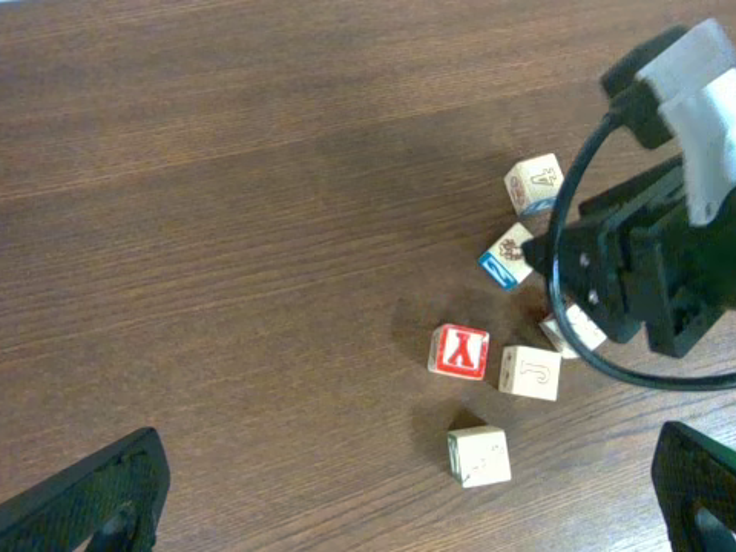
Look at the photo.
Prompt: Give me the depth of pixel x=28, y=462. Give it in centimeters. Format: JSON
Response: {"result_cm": 31}

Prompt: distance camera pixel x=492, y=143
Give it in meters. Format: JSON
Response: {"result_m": 0.37}

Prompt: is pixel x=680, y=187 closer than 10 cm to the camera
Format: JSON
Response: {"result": false}

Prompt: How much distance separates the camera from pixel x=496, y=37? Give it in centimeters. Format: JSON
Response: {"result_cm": 39}

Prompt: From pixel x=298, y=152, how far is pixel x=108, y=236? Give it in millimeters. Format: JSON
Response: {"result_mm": 138}

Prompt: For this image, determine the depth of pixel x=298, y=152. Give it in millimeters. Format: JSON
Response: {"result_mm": 364}

